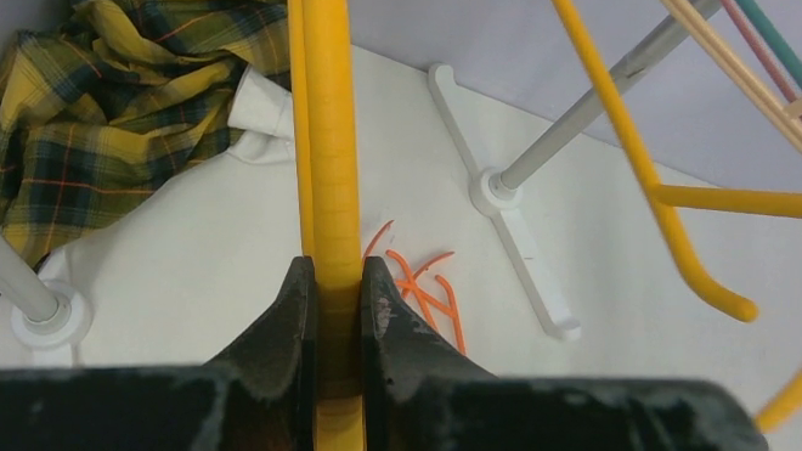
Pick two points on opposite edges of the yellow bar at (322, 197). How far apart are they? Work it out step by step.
Physical size ≈ 1.4 cm
Endpoints: (299, 199), (359, 196)
Apparent size = √((359 - 299)² + (199 - 196)²) = 60 px
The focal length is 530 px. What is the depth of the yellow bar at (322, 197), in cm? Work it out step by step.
Distance = focal length · physical size / apparent size = 530 · 1.4 / 60 = 12.4 cm
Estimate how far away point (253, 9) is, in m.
0.506
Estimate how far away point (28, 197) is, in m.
0.452
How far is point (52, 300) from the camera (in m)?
0.408
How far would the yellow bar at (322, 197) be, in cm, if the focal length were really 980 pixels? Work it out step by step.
Distance = focal length · physical size / apparent size = 980 · 1.4 / 60 = 22.9 cm
